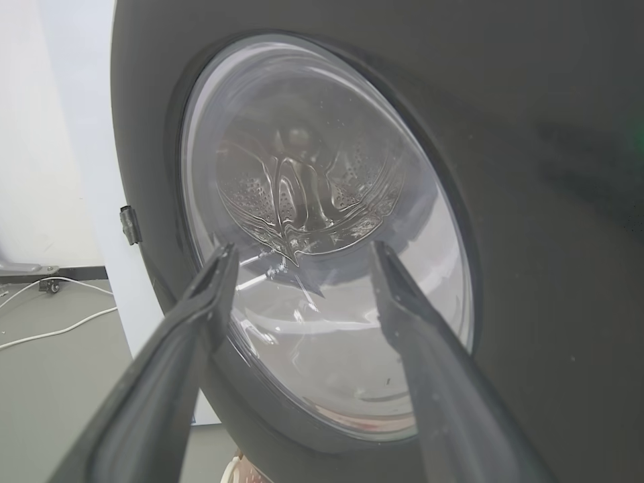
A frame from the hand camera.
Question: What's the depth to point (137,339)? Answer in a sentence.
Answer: The distance from the camera to point (137,339) comes out to 20.0 in.

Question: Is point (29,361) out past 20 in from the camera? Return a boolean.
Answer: True

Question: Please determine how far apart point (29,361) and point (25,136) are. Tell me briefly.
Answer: Straight-line distance, point (29,361) to point (25,136): 24.5 in.

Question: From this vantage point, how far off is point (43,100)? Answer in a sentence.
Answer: The scene depth at point (43,100) is 33.0 in.

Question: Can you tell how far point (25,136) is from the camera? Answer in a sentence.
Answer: Seen from the camera, point (25,136) lies at a depth of 34.3 in.

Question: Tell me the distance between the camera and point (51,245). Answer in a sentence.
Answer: The photo places point (51,245) at a depth of 40.5 in.

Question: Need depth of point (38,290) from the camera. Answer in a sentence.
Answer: Along the camera's viewing axis, point (38,290) is 41.2 in out.

